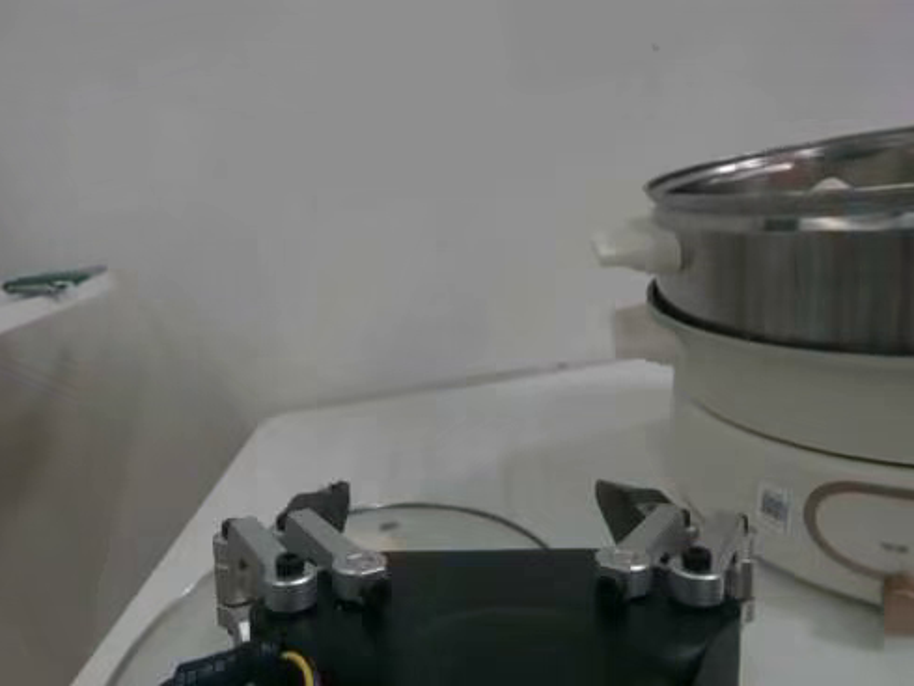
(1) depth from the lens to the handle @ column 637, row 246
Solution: 0.354m.
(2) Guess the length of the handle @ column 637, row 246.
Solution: Best guess, 0.051m.
